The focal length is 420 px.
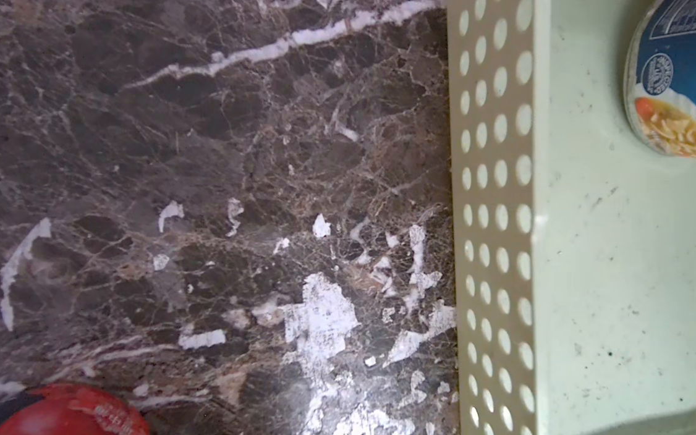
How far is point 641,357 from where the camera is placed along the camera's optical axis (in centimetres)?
22.0

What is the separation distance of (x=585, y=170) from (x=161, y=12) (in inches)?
8.09

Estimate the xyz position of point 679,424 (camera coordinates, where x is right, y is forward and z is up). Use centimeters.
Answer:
(20.8, 22.6, -12.2)

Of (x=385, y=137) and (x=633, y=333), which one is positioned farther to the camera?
(x=633, y=333)

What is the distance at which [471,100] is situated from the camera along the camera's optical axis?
166mm

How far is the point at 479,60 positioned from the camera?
15.8cm

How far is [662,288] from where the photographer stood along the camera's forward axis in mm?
220

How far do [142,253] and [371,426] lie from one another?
126 mm

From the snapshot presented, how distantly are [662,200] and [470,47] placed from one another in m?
0.152

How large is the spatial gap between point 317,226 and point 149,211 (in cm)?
6.6

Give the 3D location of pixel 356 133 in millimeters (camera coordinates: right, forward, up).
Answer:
(5, 193, 34)

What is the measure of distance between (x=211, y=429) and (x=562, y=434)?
18.6 centimetres

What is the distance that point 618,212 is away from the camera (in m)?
0.215

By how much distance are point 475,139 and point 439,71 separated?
0.051m

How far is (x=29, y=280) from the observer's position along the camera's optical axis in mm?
173

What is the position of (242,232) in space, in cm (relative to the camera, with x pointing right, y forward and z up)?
(-4.4, 18.5, -0.7)

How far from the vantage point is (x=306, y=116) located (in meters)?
0.189

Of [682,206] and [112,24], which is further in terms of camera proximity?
[682,206]

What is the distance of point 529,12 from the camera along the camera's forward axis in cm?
12.3

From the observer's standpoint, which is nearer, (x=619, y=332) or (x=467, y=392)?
(x=467, y=392)

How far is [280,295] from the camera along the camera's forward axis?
7.42 inches
